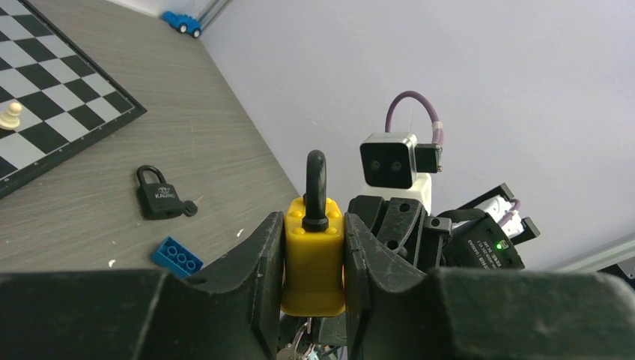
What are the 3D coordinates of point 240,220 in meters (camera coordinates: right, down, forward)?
(-0.145, 0.074, 0.610)

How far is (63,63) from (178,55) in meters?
0.32

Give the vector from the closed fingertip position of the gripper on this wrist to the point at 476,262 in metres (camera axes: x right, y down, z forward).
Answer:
(0.137, 0.050, 0.122)

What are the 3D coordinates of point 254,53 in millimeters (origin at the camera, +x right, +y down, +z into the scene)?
(-169, -344, 872)

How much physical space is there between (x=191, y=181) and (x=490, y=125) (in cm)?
62.6

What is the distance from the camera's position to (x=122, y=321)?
31 mm

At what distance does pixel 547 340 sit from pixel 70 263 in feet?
1.44

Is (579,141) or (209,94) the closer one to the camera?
(579,141)

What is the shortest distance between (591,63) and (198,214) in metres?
0.79

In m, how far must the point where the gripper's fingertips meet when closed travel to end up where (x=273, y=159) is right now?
0.71

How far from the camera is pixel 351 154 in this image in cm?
82.0

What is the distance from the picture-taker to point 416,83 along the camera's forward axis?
2.434ft

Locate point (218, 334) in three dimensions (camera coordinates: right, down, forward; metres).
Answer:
(-0.016, 0.025, 0.053)

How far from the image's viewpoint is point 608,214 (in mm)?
650

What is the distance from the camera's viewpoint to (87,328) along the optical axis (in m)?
0.03

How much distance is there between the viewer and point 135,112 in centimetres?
52.4

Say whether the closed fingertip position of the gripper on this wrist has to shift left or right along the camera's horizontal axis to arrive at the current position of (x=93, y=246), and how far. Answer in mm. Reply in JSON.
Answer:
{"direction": "left", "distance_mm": 260}

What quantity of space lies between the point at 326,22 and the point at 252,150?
1.193 ft

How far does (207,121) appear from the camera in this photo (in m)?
0.70

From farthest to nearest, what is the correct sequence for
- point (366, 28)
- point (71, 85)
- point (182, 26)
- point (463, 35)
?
point (182, 26) > point (366, 28) > point (463, 35) > point (71, 85)

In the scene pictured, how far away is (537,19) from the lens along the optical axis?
0.65 meters

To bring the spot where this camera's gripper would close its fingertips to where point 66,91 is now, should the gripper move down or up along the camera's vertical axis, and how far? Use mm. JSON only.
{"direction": "up", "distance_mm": 140}

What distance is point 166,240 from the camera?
435 millimetres

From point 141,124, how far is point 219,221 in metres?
0.21

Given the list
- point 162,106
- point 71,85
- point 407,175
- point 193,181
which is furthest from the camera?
point 162,106

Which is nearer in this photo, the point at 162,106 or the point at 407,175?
the point at 407,175

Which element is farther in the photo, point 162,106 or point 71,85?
point 162,106
